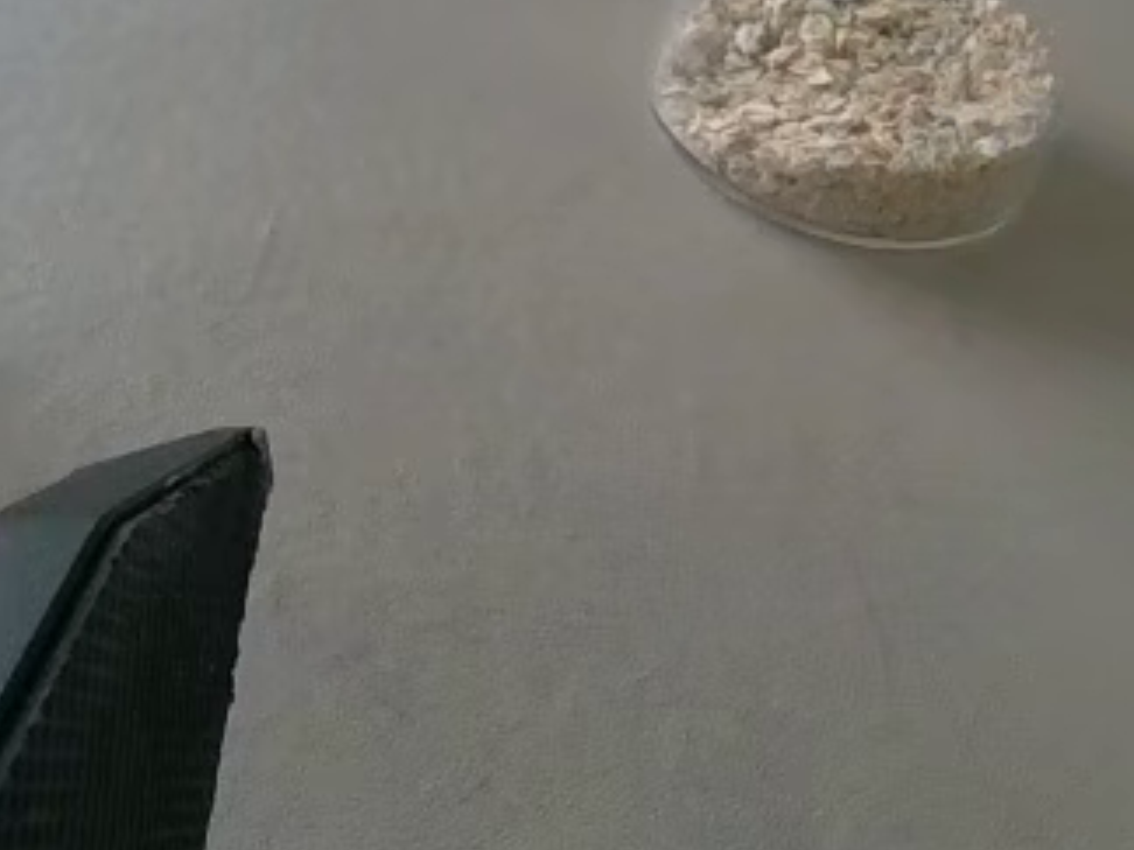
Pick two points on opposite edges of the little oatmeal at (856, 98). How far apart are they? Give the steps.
True span ≈ 5.9 cm
Edge pixels: (671, 48), (1035, 148)
Span in pixels = sqrt((1035 - 671)^2 + (148 - 48)^2) = 377 px
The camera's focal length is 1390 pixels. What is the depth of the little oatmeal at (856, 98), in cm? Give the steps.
Depth = focal length * true span / span in pixels = 1390 * 5.9 / 377 = 21.8 cm
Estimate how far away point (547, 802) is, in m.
0.133
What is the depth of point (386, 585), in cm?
14.6
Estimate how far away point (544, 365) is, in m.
0.173
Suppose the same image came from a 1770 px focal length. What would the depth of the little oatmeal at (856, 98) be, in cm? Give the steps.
Depth = focal length * true span / span in pixels = 1770 * 5.9 / 377 = 27.7 cm
